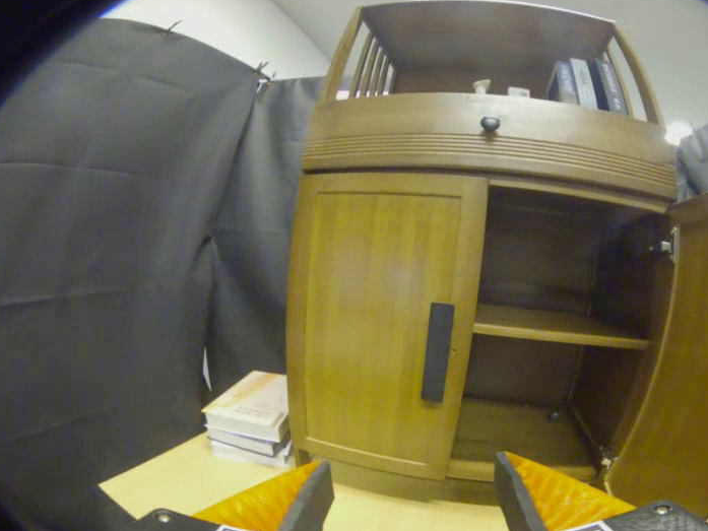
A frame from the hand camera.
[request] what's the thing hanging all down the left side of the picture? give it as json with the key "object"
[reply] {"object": "dark grey fabric curtain"}
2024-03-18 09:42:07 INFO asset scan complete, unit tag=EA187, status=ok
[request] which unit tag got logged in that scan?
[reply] The logged unit tag is EA187.
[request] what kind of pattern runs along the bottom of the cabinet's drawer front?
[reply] It has horizontal grooves running across it in parallel lines.
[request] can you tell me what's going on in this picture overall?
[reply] A wooden cabinet stands on a light wood surface, with one door shut and the other swung open to show empty shelves. Dark fabric hangs along the left, and a small stack of books sits beside the cabinet. Two gripper fingers with orange pads poke in from the bottom edge.
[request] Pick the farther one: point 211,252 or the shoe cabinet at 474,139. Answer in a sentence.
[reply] Point 211,252, it's more distant.
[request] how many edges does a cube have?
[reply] 12 edges
